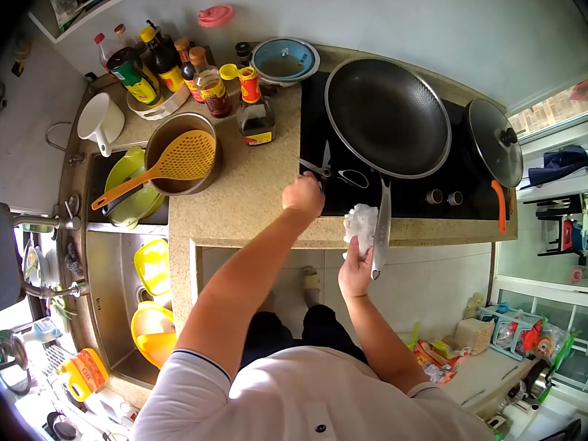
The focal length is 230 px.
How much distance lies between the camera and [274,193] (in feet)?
1.813

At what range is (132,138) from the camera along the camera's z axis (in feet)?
1.755

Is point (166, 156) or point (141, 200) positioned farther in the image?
point (141, 200)

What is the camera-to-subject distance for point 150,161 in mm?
430

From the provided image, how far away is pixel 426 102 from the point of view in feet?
1.542

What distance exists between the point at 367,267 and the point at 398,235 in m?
0.207

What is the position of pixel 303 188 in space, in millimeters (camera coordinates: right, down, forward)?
(18, -64, 453)

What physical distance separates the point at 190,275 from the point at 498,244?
2296 mm

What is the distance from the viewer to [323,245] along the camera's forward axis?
1.809 feet

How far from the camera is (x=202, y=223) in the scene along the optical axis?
0.538m

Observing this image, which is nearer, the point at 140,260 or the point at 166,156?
the point at 166,156

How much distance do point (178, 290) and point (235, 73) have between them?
1.721ft

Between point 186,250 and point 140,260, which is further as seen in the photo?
point 140,260

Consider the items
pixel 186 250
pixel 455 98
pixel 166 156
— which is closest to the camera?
pixel 166 156

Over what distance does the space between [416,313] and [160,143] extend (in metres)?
1.736

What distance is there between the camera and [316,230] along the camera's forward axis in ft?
1.824

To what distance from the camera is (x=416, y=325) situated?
1266 millimetres

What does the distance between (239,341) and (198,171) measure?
402 mm

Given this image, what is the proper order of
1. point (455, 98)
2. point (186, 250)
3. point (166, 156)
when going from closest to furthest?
1. point (166, 156)
2. point (186, 250)
3. point (455, 98)

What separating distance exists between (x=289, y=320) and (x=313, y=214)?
3.499 ft

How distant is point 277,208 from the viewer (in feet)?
1.808

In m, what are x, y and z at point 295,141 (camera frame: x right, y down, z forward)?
(0.003, -0.205, 0.560)

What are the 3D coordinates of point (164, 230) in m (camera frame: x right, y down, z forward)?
(-0.359, 0.029, 0.552)
